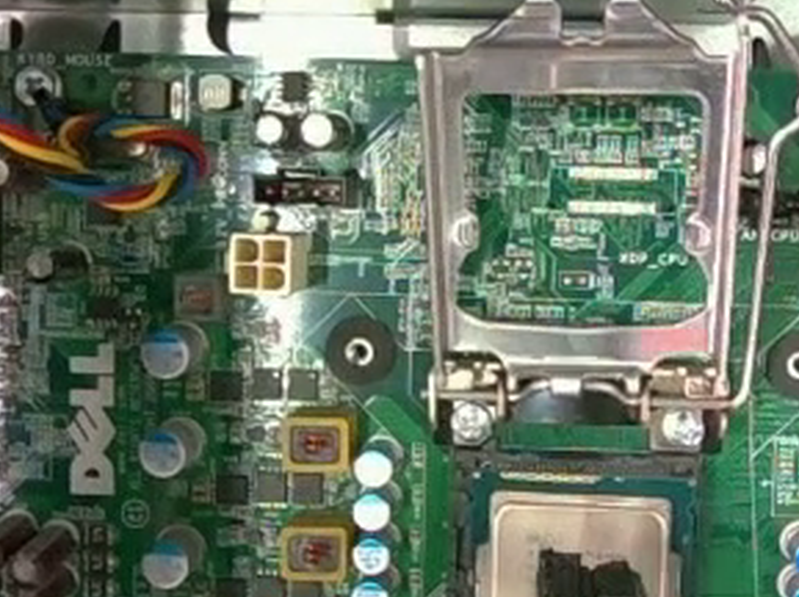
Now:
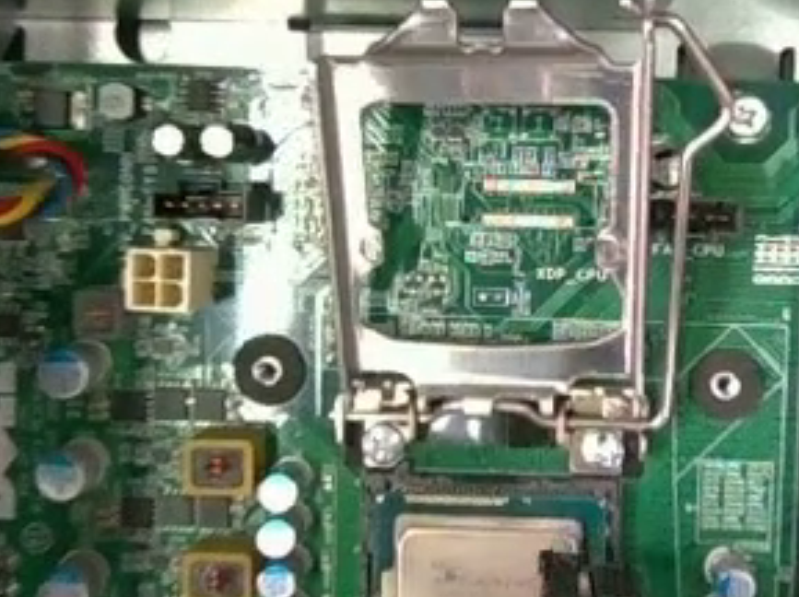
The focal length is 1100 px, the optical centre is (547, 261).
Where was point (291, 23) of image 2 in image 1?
[379, 16]
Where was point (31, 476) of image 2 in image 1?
[130, 454]
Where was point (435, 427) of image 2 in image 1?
[523, 405]
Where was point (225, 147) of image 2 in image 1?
[324, 136]
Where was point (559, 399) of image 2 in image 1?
[644, 378]
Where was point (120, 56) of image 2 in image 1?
[212, 48]
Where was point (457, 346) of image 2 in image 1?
[543, 328]
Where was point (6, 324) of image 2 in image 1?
[105, 307]
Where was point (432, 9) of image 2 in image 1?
[537, 3]
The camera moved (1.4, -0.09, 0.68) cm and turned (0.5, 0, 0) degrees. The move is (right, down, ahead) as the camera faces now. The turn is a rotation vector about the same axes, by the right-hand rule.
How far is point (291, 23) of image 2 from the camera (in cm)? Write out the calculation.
In image 1: (379, 16)
Lens distortion: small
Corrected for the turn = (379, 16) rotated by (-0.5, 0, 0) degrees = (379, 26)
Shift in x = 379 − 291 = 88 px
Pixels from centre = 379 − 547 = -168 px
Depth = (focal length × move right − pixels from centre × move ahead) ÷ shift = (1100 × 1.4 − (-168) × 0.68) ÷ 88 = (1540 − (-114.24)) ÷ 88 = 1654.24 ÷ 88 = 18.8 cm
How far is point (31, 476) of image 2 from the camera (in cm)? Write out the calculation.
In image 1: (130, 454)
Lens distortion: small
Corrected for the turn = (130, 454) rotated by (-0.5, 0, 0) degrees = (129, 464)
Shift in x = 129 − 31 = 98 px
Pixels from centre = 129 − 547 = -418 px
Depth = (focal length × move right − pixels from centre × move ahead) ÷ shift = (1100 × 1.4 − (-418) × 0.68) ÷ 98 = (1540 − (-284.24)) ÷ 98 = 1824.24 ÷ 98 = 18.6 cm
